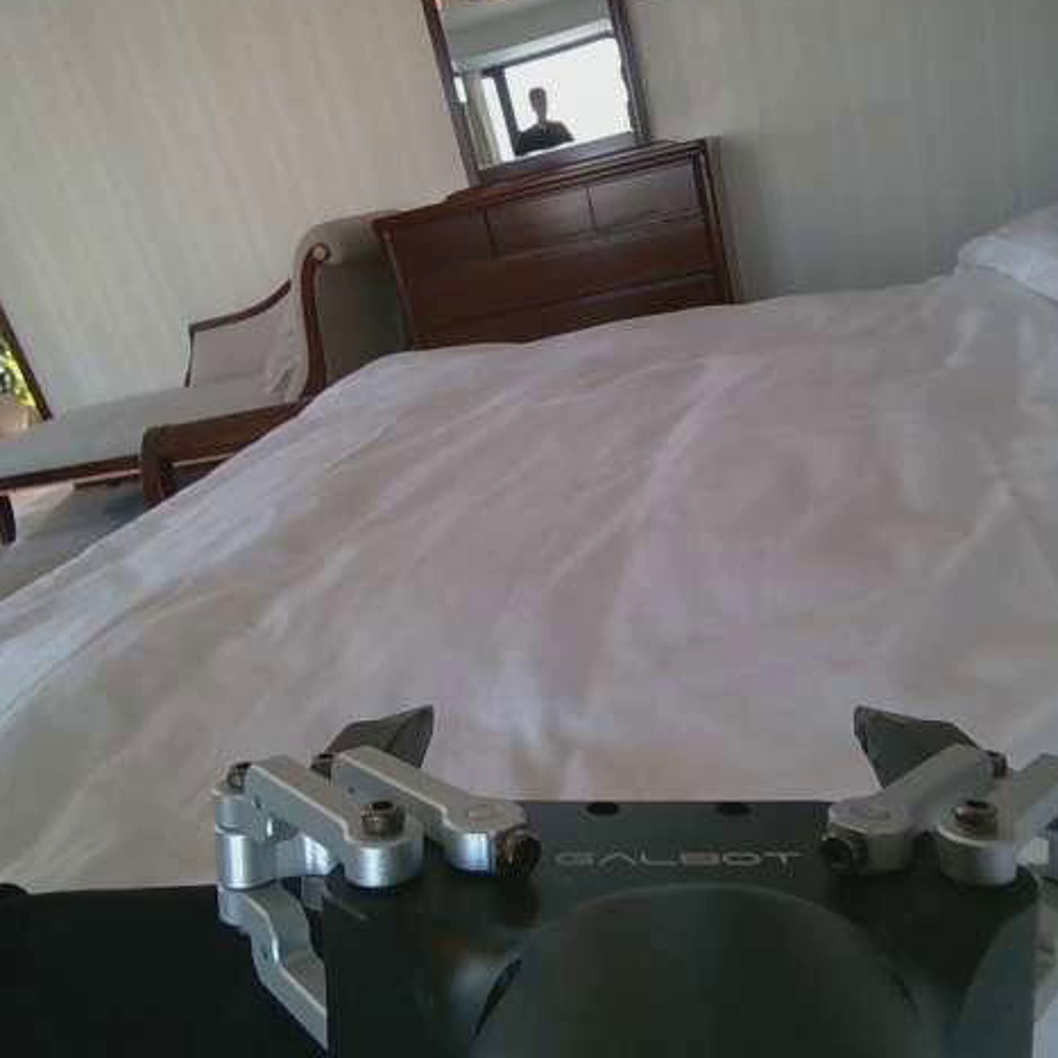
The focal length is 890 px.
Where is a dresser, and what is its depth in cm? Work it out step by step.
Pixel: (617, 236)
Opposite edges: (396, 280), (719, 217)
Size in the image = sqrt((719 - 396)^2 + (280 - 217)^2) = 329 px
True size: about 113.3 cm
Distance from the camera = focal length * true size / size in the image = 890 * 113.3 / 329 = 306.5 cm
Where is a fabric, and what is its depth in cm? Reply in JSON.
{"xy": [98, 433], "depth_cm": 331.9}
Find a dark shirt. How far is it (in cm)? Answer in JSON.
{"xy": [547, 134], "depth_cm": 324.0}
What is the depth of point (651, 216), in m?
2.857
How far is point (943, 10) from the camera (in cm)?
288.0
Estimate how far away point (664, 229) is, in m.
2.865
